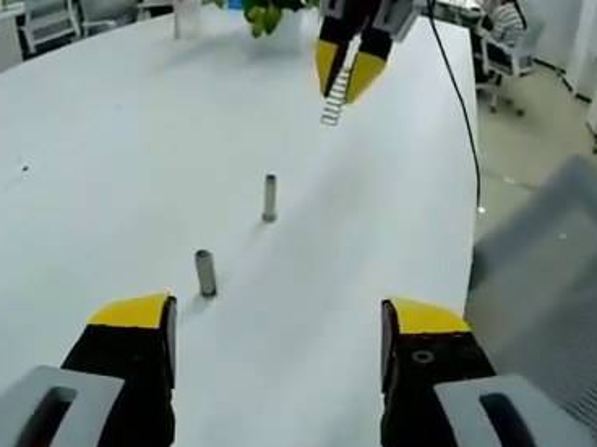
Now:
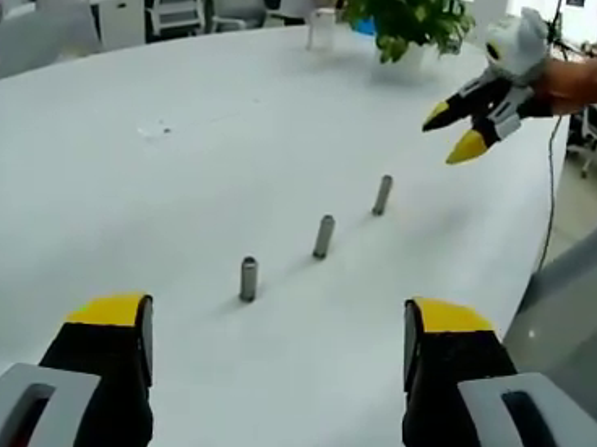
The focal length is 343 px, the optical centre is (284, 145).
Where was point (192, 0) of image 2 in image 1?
[63, 9]
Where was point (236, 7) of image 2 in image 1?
[105, 8]
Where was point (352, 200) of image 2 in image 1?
[240, 208]
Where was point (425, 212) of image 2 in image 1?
[331, 204]
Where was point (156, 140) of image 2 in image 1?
[16, 182]
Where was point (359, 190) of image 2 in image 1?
[246, 194]
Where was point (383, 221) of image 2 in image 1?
[281, 227]
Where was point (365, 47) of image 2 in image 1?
[237, 24]
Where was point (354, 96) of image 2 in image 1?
[229, 79]
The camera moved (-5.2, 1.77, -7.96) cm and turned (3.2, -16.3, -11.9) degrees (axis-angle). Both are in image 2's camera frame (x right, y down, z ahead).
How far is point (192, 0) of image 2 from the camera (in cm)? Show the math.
Same point in image 1: (63, 9)
Lens distortion: too large to triangulate
Estimated depth ≈ 291.5 cm
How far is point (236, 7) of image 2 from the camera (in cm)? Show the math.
Same point in image 1: (105, 8)
Lens distortion: too large to triangulate
Estimated depth ≈ 223.1 cm
